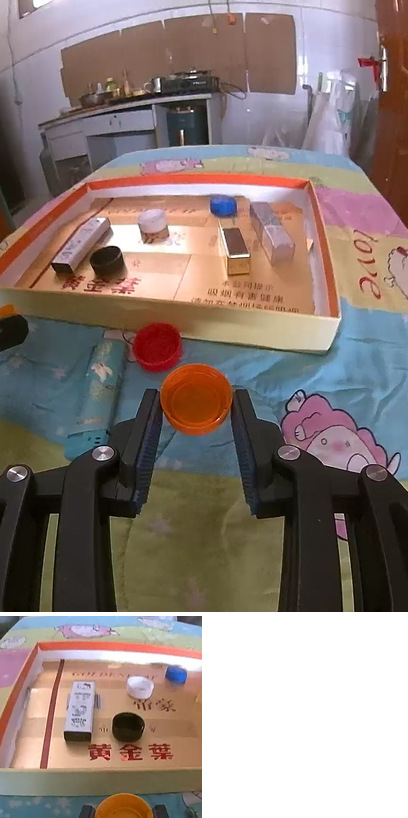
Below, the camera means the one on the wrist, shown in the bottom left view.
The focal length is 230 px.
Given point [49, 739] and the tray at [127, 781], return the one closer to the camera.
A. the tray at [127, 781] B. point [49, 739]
A
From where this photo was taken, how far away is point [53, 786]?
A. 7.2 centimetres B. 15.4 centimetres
B
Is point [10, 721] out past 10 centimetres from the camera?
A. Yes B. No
A
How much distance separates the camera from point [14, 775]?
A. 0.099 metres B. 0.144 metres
B
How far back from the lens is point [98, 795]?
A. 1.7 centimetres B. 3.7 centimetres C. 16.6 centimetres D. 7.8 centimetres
C
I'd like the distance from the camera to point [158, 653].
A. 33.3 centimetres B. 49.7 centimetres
A
